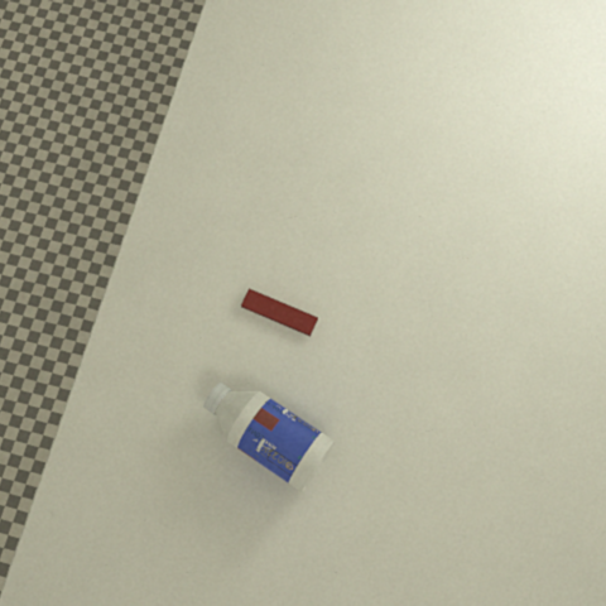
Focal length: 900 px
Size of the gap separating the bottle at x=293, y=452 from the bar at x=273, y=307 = 3.2 inches
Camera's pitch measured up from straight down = 18°
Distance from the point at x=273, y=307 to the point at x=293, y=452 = 6.6 inches
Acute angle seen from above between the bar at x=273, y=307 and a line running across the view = 24°
